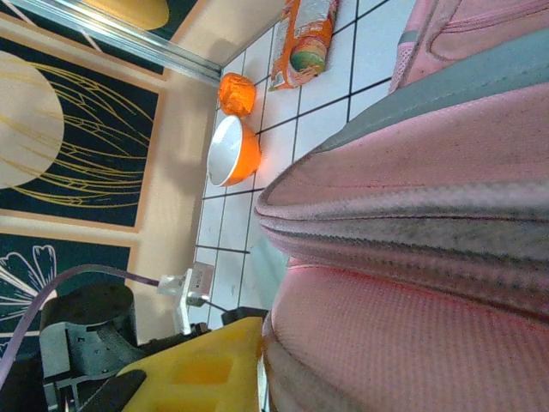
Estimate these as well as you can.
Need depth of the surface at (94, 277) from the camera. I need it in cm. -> approximately 67.9 cm
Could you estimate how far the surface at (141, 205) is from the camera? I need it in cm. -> approximately 73.6 cm
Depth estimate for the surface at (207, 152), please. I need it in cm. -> approximately 77.6 cm
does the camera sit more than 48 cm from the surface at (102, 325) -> no
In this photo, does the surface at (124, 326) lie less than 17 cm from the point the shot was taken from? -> no
